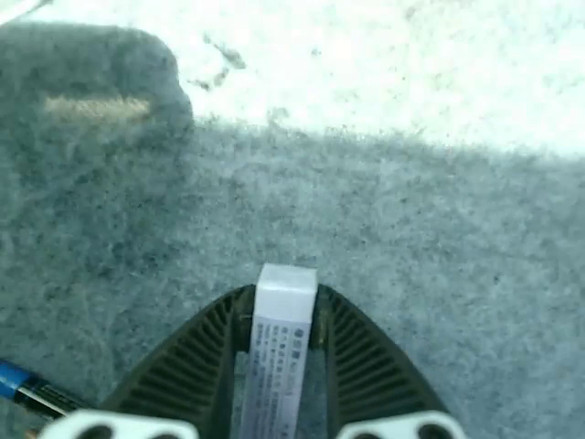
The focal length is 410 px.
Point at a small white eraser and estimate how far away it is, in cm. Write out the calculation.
Pixel: (277, 351)
Edges: (249, 349), (305, 357)
Size in the image = √((305 - 249)² + (357 - 349)²) = 57 px
Actual size ≈ 1.6 cm
Depth = focal length · actual size / size in the image = 410 · 1.6 / 57 = 11.5 cm
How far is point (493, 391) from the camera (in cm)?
14.6
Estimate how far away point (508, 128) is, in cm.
13.3
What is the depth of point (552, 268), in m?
0.138
